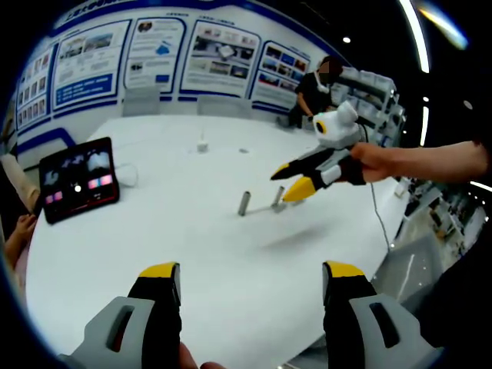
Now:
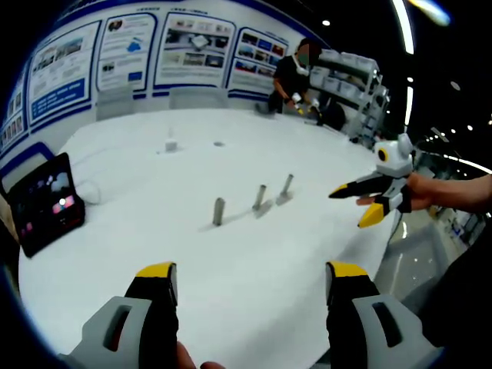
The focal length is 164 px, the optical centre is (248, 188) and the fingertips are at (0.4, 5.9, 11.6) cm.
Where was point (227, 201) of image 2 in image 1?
[251, 196]
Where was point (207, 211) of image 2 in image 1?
[234, 203]
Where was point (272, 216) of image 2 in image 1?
[290, 213]
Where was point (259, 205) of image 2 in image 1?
[277, 204]
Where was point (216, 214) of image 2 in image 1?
[242, 206]
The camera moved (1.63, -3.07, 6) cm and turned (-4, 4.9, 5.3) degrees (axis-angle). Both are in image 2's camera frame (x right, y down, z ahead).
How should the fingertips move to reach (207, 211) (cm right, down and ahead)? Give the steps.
Match in image 1: (234, 203)
Lens distortion: too large to triangulate
Depth ≈ 30.1 cm
Right of the camera ≈ -7.7 cm
Down from the camera ≈ 4.4 cm
From the fingertips = (right, down, depth) - fingertips = (-7.7, 4.4, 30.1) - (0.4, 5.9, 11.6) = (-8.1, -1.5, 18.5) cm
Between the fingers? no
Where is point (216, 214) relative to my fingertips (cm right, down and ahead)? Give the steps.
Match in image 1: (242, 206)
Lens distortion: too large to triangulate
Depth ≈ 26.4 cm
Right of the camera ≈ -5.3 cm
Down from the camera ≈ 4.4 cm
From the fingertips = (right, down, depth) - fingertips = (-5.3, 4.4, 26.4) - (0.4, 5.9, 11.6) = (-5.7, -1.5, 14.8) cm
Between the fingers? no
